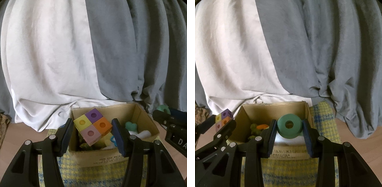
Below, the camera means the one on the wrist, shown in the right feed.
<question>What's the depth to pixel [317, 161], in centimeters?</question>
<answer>23.1 cm</answer>
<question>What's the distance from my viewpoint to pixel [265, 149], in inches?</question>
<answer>2.4 in</answer>
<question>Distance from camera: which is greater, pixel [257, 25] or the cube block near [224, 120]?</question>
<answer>Pixel [257, 25]</answer>
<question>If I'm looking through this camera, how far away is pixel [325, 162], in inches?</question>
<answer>1.7 in</answer>
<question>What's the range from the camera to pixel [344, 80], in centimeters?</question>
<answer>26.5 cm</answer>
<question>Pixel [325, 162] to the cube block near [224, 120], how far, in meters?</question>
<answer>0.168 m</answer>
